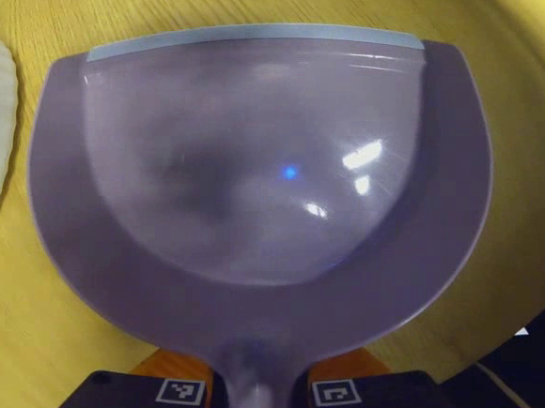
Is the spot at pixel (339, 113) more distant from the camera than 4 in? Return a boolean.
true
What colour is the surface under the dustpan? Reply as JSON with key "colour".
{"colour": "yellow-brown"}
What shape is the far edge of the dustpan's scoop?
It is a wide, nearly straight edge with a slight curve.
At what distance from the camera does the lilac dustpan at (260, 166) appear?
about 5.3 in
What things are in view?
A dustpan, a wooden surface, gripper fingers with printed markers
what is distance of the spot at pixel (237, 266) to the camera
about 5.4 in
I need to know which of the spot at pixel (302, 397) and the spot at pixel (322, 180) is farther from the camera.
the spot at pixel (322, 180)
